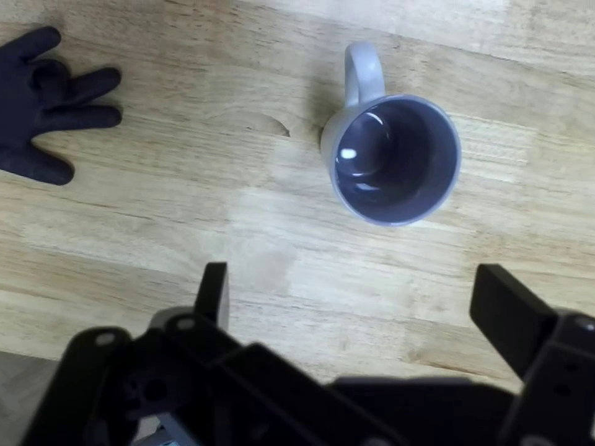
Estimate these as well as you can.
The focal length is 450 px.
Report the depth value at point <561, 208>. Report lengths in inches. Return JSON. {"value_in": 17.7}
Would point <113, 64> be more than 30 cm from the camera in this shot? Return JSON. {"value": true}
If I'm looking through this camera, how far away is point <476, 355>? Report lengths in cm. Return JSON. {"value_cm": 49.1}
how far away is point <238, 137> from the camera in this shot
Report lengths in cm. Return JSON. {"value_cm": 41.2}
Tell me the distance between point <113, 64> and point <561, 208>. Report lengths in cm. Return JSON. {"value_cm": 43.4}
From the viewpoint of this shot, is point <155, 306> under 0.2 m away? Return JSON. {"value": false}
